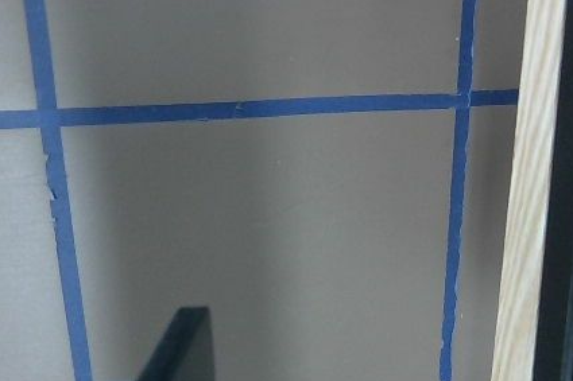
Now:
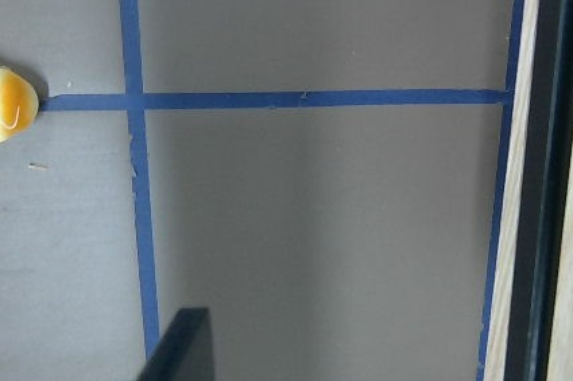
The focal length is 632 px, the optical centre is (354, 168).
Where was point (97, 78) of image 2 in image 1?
[4, 94]
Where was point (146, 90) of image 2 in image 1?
[60, 105]
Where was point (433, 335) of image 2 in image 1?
[391, 356]
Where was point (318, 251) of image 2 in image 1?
[263, 272]
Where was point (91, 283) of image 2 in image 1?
[10, 318]
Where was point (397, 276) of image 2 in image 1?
[349, 295]
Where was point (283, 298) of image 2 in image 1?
[227, 324]
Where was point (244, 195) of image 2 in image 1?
[178, 216]
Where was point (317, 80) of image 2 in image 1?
[253, 88]
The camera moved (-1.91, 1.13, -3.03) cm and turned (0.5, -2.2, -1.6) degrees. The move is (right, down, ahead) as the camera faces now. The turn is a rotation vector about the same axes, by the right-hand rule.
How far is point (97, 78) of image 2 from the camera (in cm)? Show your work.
Same point in image 1: (4, 94)
Lens distortion: small
Without the rotation = (4, 94) rotated by (-0.5, 2.2, 1.6) degrees = (37, 92)
Shift in x = 37 - 97 = -60 px
Pixels from centre = 37 - 354 = -317 px
Depth = (focal length × move right - pixels from centre × move ahead) / shift = (632 × (-1.91) - (-317) × (-3.03)) / (-60) = (-1207.12 - 960.51) / (-60) = -2167.63 / (-60) = 36.1 cm
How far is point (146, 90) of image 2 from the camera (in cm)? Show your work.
Same point in image 1: (60, 105)
Lens distortion: small
Without the rotation = (60, 105) rotated by (-0.5, 2.2, 1.6) degrees = (91, 104)
Shift in x = 91 - 146 = -55 px
Pixels from centre = 91 - 354 = -263 px
Depth = (focal length × move right - pixels from centre × move ahead) / shift = (632 × (-1.91) - (-263) × (-3.03)) / (-55) = (-1207.12 - 796.89) / (-55) = -2004.01 / (-55) = 36.4 cm
